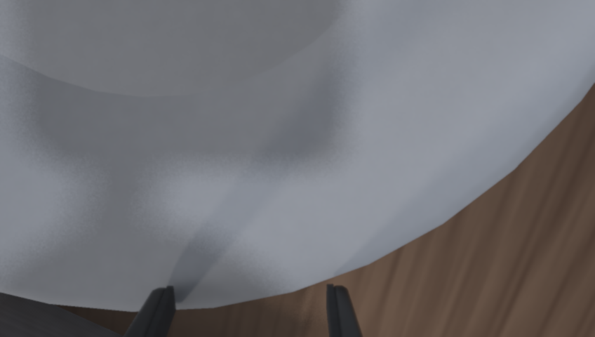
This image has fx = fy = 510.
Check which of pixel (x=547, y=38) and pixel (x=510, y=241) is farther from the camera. pixel (x=510, y=241)
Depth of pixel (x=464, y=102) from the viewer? 4.1 inches
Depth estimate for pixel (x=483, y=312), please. 5.7 inches
